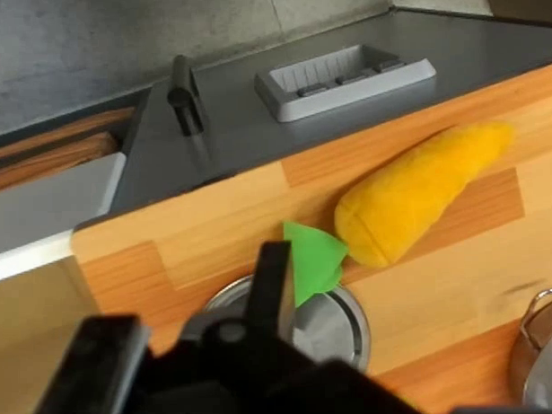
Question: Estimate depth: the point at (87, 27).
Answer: 88.6 cm, roughly.

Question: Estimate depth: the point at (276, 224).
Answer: 33.7 cm, roughly.

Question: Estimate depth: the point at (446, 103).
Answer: 32.9 cm, roughly.

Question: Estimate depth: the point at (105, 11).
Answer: 88.2 cm, roughly.

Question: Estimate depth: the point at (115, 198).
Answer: 38.9 cm, roughly.

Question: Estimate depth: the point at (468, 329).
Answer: 36.7 cm, roughly.

